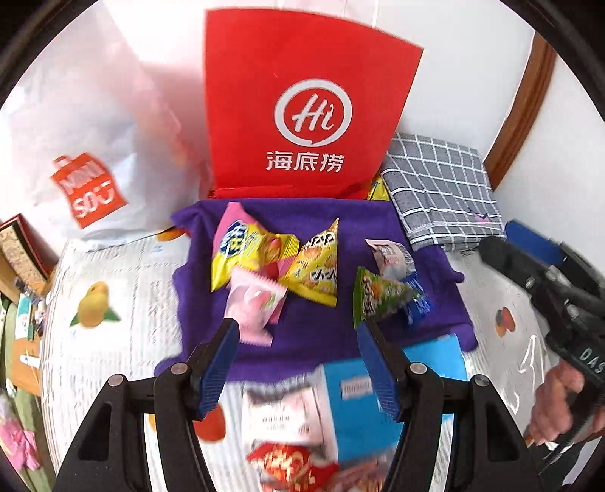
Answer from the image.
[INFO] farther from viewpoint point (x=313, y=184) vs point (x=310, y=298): point (x=313, y=184)
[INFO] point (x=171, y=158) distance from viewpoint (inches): 8.4
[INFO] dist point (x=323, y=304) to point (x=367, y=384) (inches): 4.4
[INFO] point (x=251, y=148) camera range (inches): 9.1
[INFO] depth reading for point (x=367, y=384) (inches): 6.2
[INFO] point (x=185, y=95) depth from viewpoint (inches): 9.5
